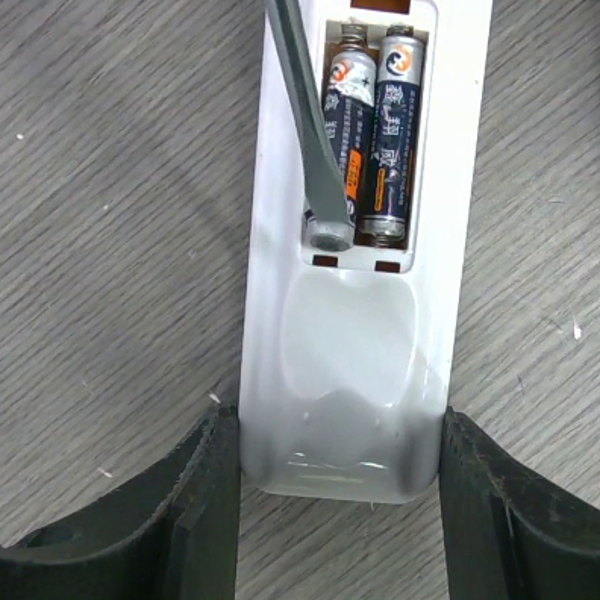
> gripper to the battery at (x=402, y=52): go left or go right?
Right
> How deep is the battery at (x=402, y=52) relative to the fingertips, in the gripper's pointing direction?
0.047 metres
